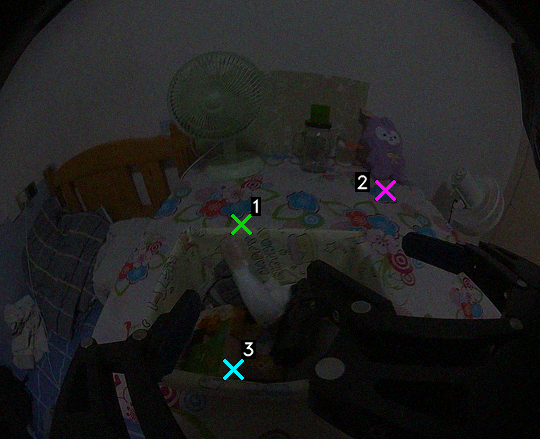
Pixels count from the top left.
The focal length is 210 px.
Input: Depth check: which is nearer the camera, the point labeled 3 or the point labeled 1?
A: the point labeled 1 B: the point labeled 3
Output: B
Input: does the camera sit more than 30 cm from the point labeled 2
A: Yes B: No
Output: A
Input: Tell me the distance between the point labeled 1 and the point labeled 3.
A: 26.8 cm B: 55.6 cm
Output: A
